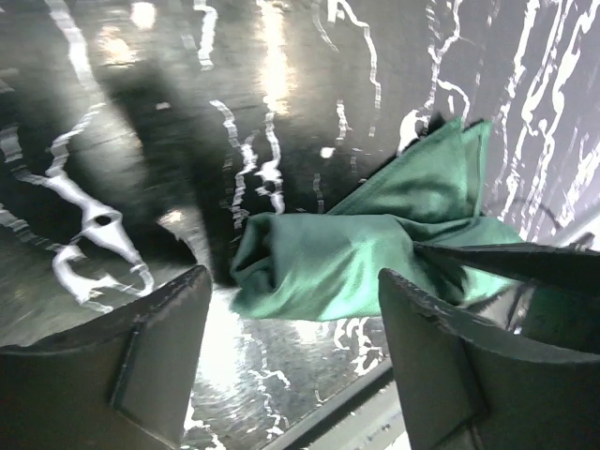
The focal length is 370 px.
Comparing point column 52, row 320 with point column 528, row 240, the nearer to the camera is point column 52, row 320.
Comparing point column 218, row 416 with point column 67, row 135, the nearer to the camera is point column 67, row 135.
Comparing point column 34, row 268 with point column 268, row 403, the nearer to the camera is point column 34, row 268.
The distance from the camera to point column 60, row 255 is 0.121 metres.
